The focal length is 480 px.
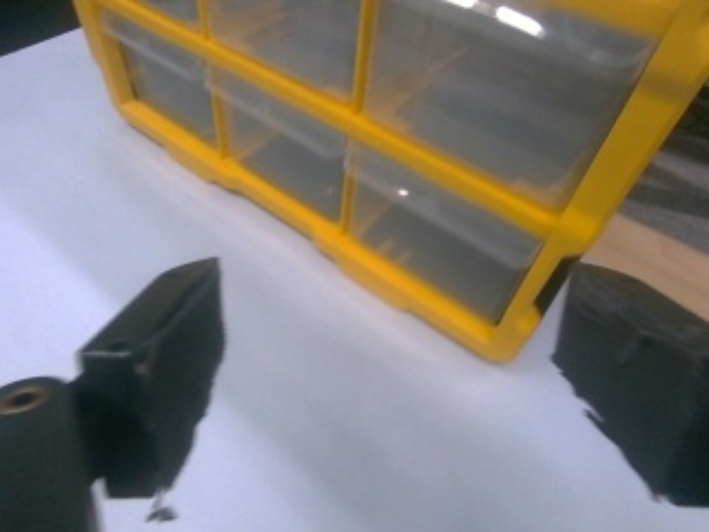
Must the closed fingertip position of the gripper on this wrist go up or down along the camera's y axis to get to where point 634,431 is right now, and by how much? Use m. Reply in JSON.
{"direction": "down", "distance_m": 0.020}

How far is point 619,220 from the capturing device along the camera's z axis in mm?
437

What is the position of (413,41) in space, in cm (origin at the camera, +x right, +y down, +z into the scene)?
(2.6, -10.0, 21.4)

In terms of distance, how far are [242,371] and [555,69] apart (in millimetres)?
228

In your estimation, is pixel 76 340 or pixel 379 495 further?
pixel 76 340

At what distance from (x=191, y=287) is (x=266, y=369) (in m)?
0.221

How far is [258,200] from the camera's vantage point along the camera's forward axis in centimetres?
36.9

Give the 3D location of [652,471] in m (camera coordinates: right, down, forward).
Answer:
(0.045, 0.031, 0.073)

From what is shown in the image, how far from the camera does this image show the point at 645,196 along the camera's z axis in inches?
56.23

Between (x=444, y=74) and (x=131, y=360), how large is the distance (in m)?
0.193

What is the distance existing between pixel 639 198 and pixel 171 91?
142.7 centimetres

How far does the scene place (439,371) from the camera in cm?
30.5

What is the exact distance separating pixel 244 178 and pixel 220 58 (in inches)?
3.63

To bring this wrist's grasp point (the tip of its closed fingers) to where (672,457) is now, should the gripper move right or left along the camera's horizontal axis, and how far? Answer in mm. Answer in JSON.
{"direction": "right", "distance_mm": 39}

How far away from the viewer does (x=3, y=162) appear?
393 mm

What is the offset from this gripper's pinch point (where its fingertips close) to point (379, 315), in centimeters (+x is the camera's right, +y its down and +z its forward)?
(1.1, 2.7, 21.4)

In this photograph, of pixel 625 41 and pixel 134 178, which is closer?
pixel 625 41

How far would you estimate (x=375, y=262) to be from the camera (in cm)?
32.2

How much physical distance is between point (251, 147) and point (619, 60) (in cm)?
24.8

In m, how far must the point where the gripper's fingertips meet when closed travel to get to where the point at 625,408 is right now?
0.054

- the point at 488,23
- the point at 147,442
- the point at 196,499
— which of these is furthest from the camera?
the point at 196,499

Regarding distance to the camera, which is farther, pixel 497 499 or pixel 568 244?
pixel 497 499

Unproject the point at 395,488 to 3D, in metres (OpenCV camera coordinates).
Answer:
(0.022, 0.120, 0.258)

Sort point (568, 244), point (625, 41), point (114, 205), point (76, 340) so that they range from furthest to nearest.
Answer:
point (114, 205)
point (76, 340)
point (568, 244)
point (625, 41)

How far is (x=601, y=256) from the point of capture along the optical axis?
40.6 cm

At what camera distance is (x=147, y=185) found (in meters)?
0.389

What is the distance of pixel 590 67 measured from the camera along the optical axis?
17.3cm
